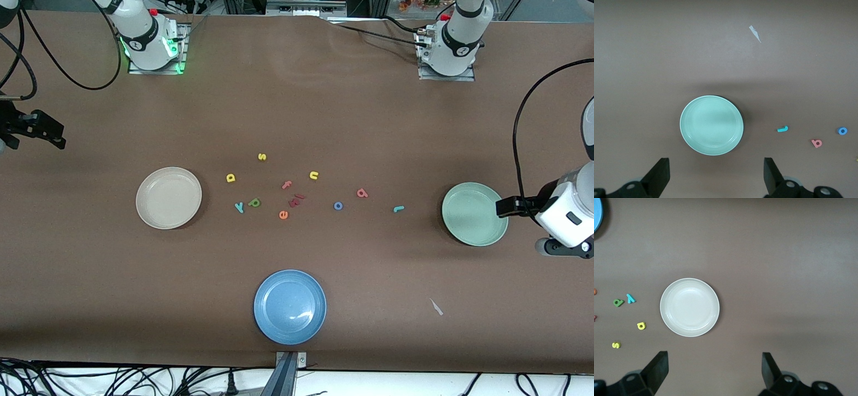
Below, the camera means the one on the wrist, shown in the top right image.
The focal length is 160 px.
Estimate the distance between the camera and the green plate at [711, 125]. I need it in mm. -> 516 mm
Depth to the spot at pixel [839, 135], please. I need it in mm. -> 502 mm
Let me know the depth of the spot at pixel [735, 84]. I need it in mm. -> 489 mm
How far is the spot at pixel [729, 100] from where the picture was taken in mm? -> 501 mm
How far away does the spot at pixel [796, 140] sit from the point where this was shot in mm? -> 514 mm
